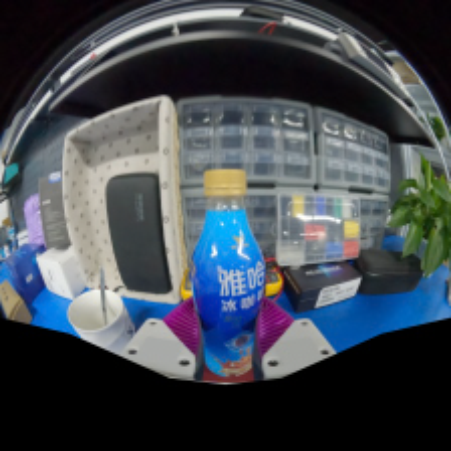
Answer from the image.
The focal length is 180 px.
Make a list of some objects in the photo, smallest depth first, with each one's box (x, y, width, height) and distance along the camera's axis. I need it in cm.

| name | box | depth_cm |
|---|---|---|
| black case | [107, 173, 64, 121] | 24.3 |
| black cardboard box | [284, 262, 78, 50] | 24.7 |
| yellow multimeter | [181, 260, 103, 40] | 29.3 |
| clear plastic organizer box | [276, 191, 84, 75] | 29.9 |
| clear plastic organizer box | [314, 107, 77, 86] | 30.7 |
| clear plastic organizer box | [177, 97, 139, 90] | 30.9 |
| clear plastic organizer box | [181, 187, 115, 69] | 34.5 |

